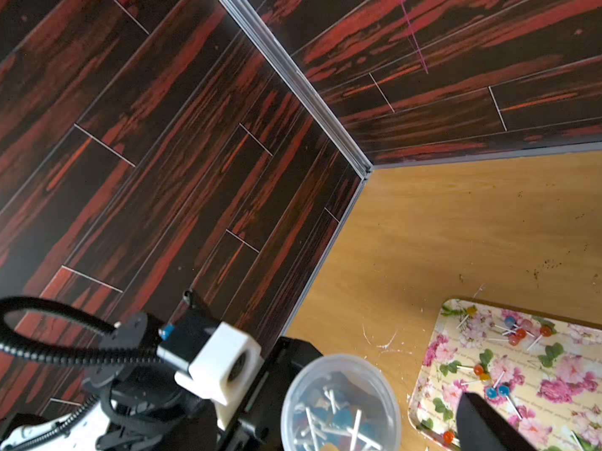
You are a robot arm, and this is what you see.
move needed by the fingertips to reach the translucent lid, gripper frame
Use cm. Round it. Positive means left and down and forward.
[0, 4, 2]
